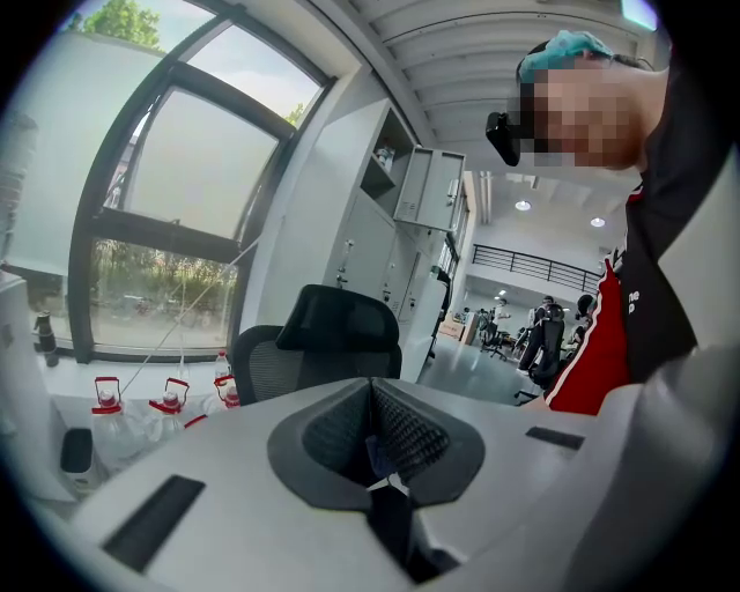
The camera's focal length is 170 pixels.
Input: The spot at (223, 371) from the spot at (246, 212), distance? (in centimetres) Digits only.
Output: 96.8
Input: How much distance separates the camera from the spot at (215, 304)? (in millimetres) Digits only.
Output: 911
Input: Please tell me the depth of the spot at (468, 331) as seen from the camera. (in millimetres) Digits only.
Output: 4663
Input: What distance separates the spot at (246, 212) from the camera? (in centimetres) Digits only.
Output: 94.3
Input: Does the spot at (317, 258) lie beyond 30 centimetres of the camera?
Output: Yes
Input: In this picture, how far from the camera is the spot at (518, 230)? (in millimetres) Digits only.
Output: 4515
